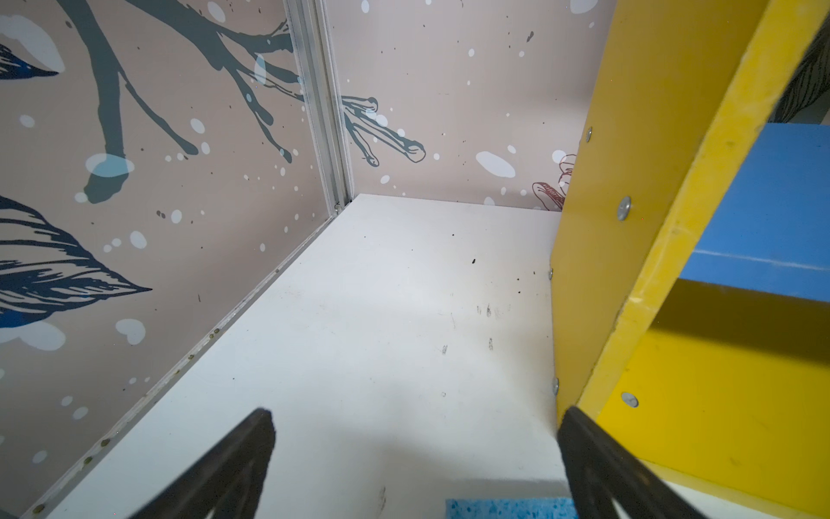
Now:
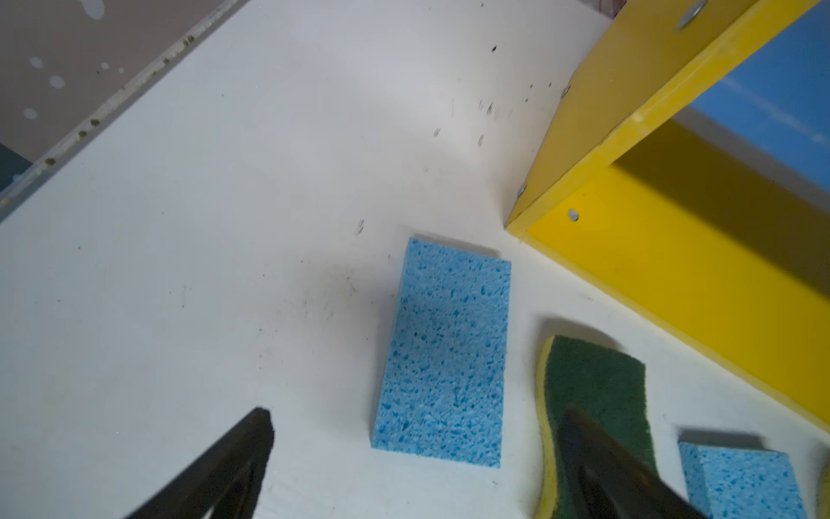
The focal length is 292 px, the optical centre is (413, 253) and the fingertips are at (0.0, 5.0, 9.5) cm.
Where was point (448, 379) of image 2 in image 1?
out of view
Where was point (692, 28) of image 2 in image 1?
[633, 218]
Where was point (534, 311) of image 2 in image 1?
out of view
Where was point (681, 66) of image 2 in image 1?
[647, 252]
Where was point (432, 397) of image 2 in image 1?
out of view
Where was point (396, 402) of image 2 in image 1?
out of view
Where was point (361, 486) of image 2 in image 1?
out of view
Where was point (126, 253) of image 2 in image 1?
out of view
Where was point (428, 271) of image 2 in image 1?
out of view
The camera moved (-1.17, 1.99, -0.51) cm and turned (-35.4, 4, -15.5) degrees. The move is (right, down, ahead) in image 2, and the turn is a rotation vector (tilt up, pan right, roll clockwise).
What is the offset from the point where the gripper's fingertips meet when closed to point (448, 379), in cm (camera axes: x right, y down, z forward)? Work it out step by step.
In image 1: out of view, so can't triangulate
Depth by eye ≈ 18.2 cm
Right of the camera ≈ 2.2 cm
Down from the camera ≈ 7.4 cm
From the fingertips = (right, down, depth) − fingertips = (2.2, 7.4, 18.2) − (0.0, 5.0, 9.5) = (2.2, 2.4, 8.7) cm
If I closed now, would that point be between the fingertips? no
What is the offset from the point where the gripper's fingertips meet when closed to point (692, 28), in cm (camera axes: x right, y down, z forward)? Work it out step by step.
In image 1: (633, 218)
Lens distortion: small, but non-square pixels can throw off triangulation
Depth by eye ≈ 11.5 cm
Right of the camera ≈ 11.1 cm
Down from the camera ≈ -8.3 cm
From the fingertips = (right, down, depth) − fingertips = (11.1, -8.3, 11.5) − (0.0, 5.0, 9.5) = (11.1, -13.3, 2.0) cm
If I closed now, would that point be between the fingertips? no
